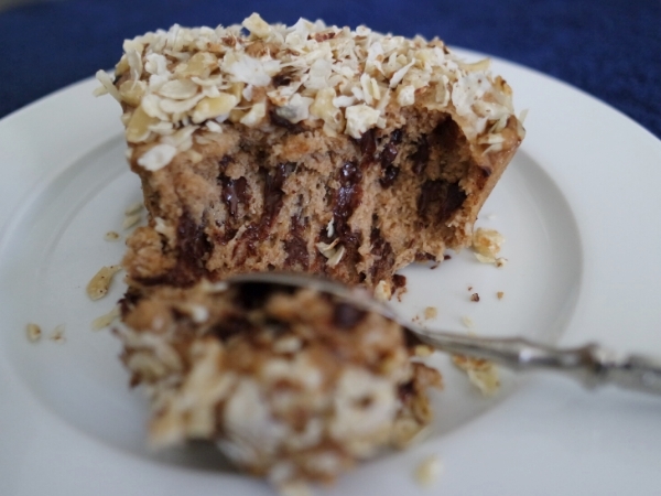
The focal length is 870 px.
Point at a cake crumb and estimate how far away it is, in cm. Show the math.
Pixel: (479, 373)
Opposite edges: (453, 355), (499, 388)
Apparent span = sqrt((499 - 453)**2 + (388 - 355)**2) = 57 px
True span ~ 1.1 cm
Depth = focal length * true span / apparent span = 870 * 1.1 / 57 = 16.8 cm
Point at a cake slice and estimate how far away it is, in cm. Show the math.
Pixel: (305, 150)
Opposite edges: (130, 153), (517, 147)
Apparent span = sqrt((517 - 130)**2 + (153 - 147)**2) = 387 px
True span ~ 8.0 cm
Depth = focal length * true span / apparent span = 870 * 8.0 / 387 = 18.0 cm
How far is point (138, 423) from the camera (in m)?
0.159
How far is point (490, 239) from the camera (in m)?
0.194
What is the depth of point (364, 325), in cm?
14.2
